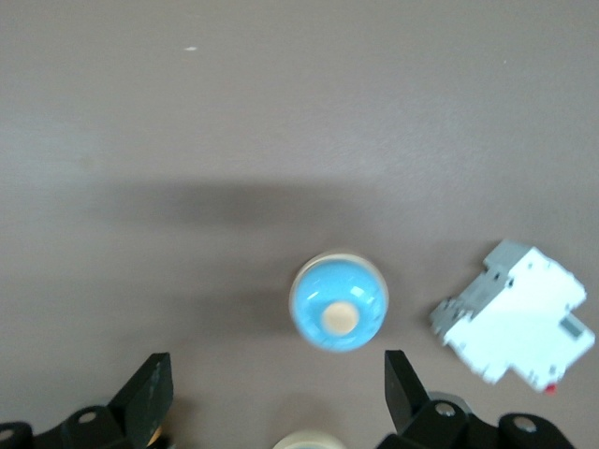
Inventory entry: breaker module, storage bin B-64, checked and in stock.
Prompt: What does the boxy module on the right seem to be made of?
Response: It seems to be made mostly of plastic.

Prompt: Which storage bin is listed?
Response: The listed storage bin is B-64.

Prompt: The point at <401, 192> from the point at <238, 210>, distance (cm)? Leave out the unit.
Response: 11.2

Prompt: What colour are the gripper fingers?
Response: The gripper fingers are black.

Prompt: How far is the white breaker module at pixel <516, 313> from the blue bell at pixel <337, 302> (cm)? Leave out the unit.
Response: 10.5

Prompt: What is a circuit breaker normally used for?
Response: It is normally used to cut off the current when a circuit is overloaded or shorted.

